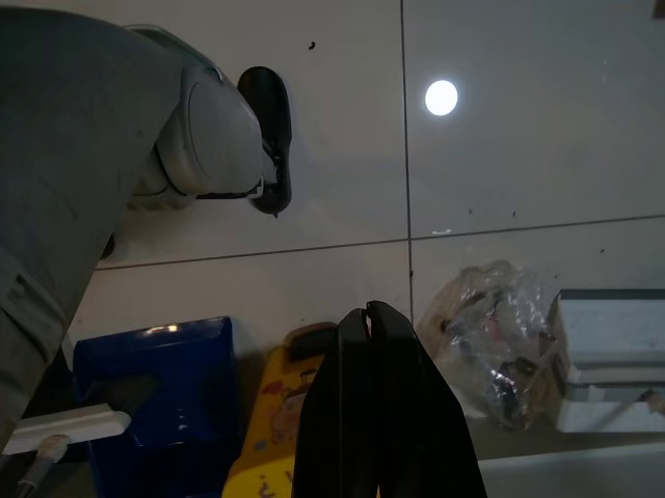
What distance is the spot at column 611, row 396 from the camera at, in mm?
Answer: 607
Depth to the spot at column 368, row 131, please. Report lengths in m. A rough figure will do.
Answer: 0.59
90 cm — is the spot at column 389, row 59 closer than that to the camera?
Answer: Yes
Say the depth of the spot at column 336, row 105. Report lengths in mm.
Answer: 585
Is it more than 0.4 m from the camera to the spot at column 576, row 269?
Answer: Yes
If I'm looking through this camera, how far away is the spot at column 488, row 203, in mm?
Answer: 618
